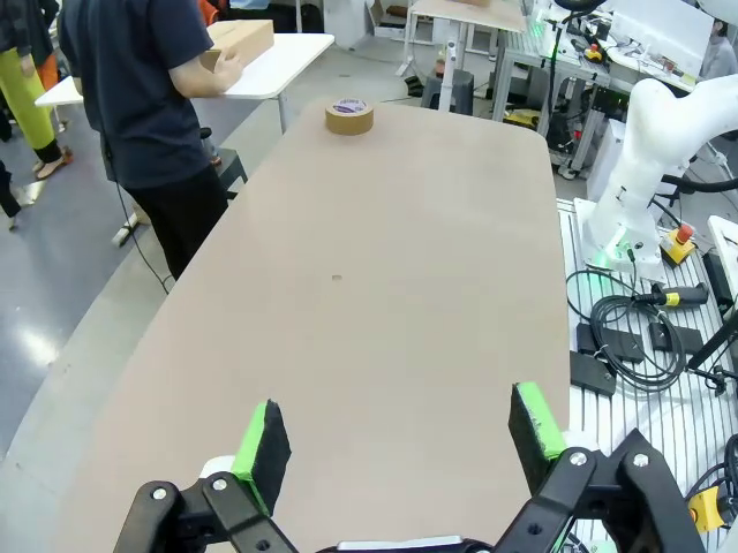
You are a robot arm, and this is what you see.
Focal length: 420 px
* **the surface at (424,510) range from camera:** 41.1 centimeters
* **the brown tape roll at (347,116) z distance from camera:** 85.5 centimeters
* **the surface at (702,105) camera range:** 52.3 centimeters
* **measured depth of the surface at (608,322):** 74.1 centimeters
* **deeper of the surface at (488,494) and the surface at (264,294):** the surface at (264,294)
* **the surface at (352,505) depth estimate:** 41.4 centimeters
* **the surface at (434,35) observed depth:** 367.1 centimeters
